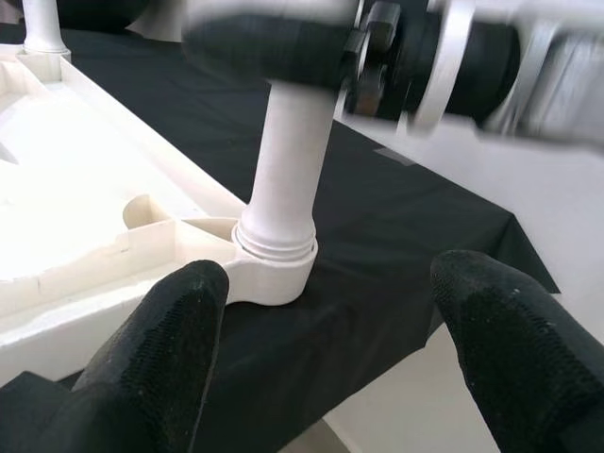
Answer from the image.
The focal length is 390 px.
Question: Guess how far the surface at 461,184 is from the lens.
A) 0.537 m
B) 0.256 m
Answer: A) 0.537 m

Question: camera to the surface at 502,412 longer than camera to the surface at 284,120?
A) No
B) Yes
Answer: A) No

Question: Give me the depth of the surface at 295,252.
A) 0.063 m
B) 0.262 m
C) 0.535 m
D) 0.129 m
Answer: B) 0.262 m

Question: How much further away from here is the surface at 292,365 than the surface at 481,328?
A) 0.771 m
B) 1.545 m
C) 0.192 m
D) 0.385 m
Answer: C) 0.192 m

Question: Give me the depth of the surface at 569,359.
A) 0.014 m
B) 0.006 m
C) 0.060 m
D) 0.029 m
Answer: C) 0.060 m

Question: Straight-line distance, the surface at 502,412 to the surface at 284,120?
A) 0.309 m
B) 0.178 m
Answer: B) 0.178 m

